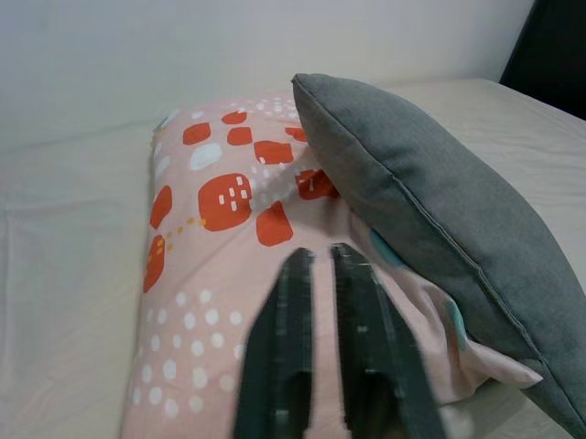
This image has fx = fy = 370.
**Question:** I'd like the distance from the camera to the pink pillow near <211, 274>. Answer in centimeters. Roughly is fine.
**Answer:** 36 cm

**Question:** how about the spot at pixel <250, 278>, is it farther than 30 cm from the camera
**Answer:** yes

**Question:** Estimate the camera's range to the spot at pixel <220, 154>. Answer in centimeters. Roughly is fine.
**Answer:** 49 cm

